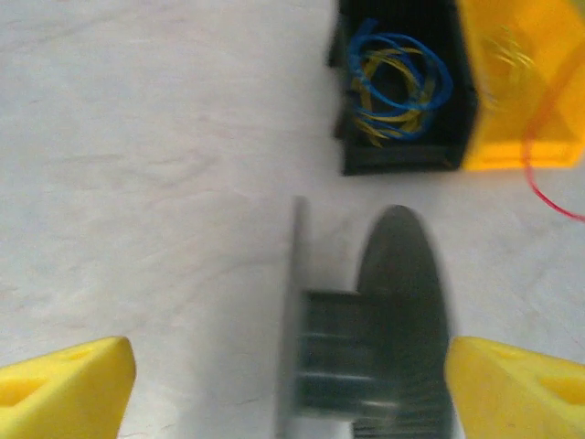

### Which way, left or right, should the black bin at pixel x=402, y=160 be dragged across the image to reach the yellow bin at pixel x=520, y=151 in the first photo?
Right

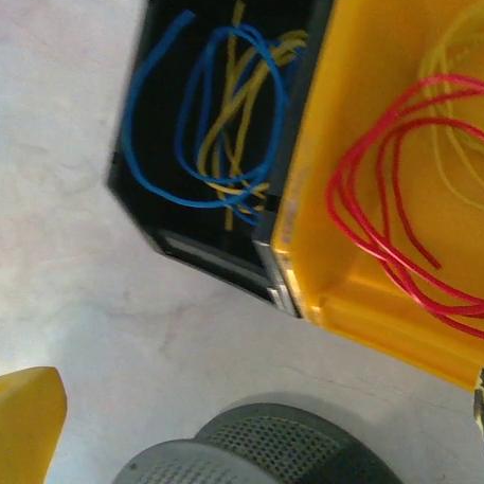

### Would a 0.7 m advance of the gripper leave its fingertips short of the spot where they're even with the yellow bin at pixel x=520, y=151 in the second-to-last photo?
No

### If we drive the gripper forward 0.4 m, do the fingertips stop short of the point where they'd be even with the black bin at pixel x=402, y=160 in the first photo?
No

